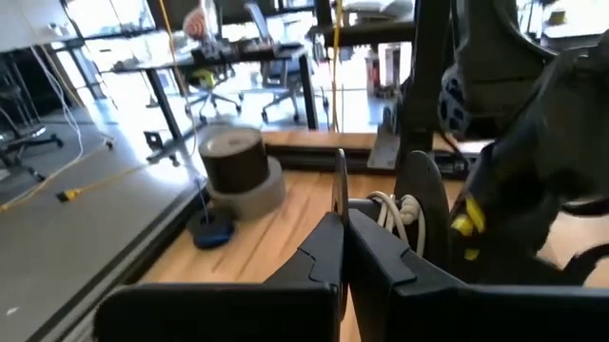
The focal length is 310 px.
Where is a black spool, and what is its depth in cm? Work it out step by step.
Position in the image: (231, 150)
Endpoints: (205, 166), (265, 151)
Size in the image = √((265 - 205)² + (166 - 151)²) = 62 px
Physical size ≈ 9.8 cm
Distance from the camera = focal length × physical size / size in the image = 310 × 9.8 / 62 = 49.0 cm
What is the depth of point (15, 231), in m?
2.128
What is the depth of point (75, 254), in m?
1.828
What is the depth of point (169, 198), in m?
2.212
